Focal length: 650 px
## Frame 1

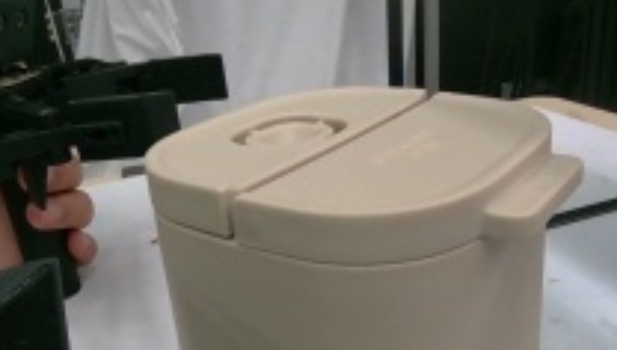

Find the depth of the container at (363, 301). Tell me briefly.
Roughly 81 millimetres from the viewpoint.
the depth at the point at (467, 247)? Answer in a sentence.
The camera is 82 millimetres from the point at (467, 247).
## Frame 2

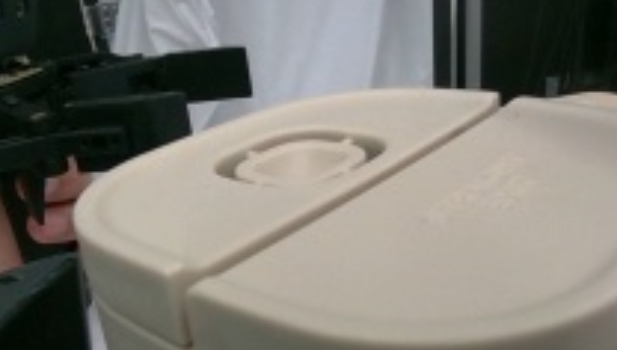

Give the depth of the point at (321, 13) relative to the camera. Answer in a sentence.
It's roughly 1730 millimetres from the lens.
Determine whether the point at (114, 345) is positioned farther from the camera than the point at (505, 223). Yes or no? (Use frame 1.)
yes
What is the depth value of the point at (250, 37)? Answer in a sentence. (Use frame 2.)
Its depth is about 1698 millimetres.
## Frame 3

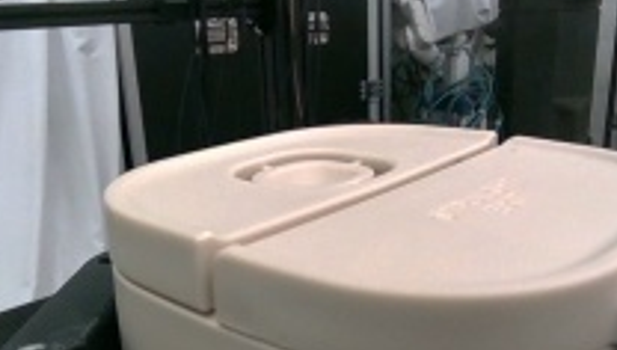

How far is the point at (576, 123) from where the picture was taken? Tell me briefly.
Roughly 2297 millimetres.
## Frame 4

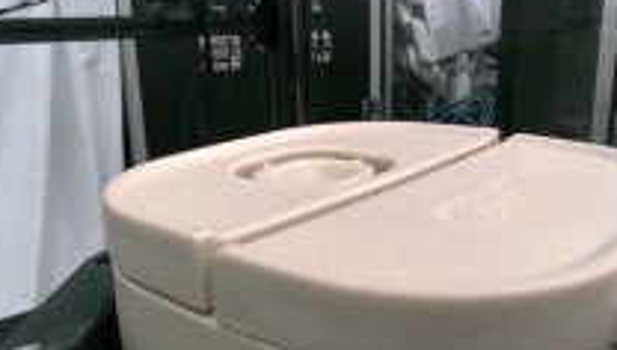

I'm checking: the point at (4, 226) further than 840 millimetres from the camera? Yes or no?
yes
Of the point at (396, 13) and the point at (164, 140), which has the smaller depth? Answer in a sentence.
The point at (164, 140) is closer.
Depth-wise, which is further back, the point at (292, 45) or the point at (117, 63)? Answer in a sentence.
That's the point at (117, 63).
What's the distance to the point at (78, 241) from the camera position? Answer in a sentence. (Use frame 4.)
It's roughly 1775 millimetres from the lens.
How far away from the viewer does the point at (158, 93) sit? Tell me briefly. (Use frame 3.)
Maybe 1939 millimetres.
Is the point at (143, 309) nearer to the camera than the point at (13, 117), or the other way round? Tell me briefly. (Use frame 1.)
Closer: the point at (13, 117)
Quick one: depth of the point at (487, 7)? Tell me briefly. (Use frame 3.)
Around 2638 millimetres.
